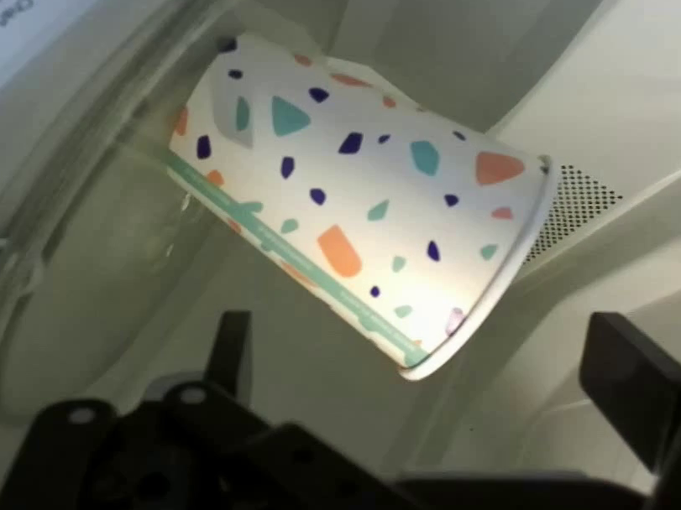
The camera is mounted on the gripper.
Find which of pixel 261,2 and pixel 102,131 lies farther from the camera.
pixel 261,2
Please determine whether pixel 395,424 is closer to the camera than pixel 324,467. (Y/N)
N
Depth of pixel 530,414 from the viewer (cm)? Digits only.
34.1
